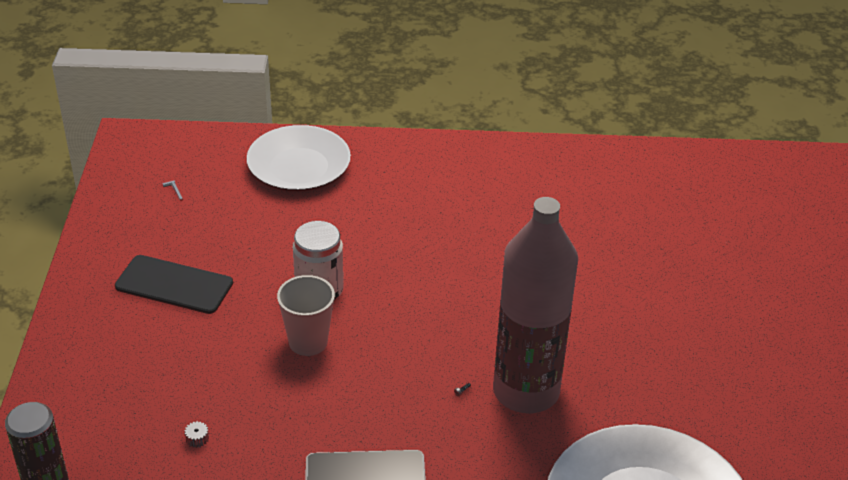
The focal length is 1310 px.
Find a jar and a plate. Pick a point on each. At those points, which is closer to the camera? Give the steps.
Jar: pixel (319, 253), depth ≈ 175.4 cm
Plate: pixel (298, 157), depth ≈ 205.8 cm
Compare the depths: 175.4 < 205.8
Answer: jar
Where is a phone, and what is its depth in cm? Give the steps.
Location: (174, 284)
Edges: (123, 271), (225, 296)
Apparent size = √((225 - 123)² + (296 - 271)²) = 105 px
True size ≈ 15.5 cm
Distance = focal length × true size / apparent size = 1310 × 15.5 / 105 = 193.4 cm
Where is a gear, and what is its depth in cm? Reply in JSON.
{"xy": [196, 434], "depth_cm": 161.9}
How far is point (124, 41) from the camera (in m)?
3.86
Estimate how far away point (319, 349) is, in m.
1.74
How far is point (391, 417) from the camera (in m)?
1.67
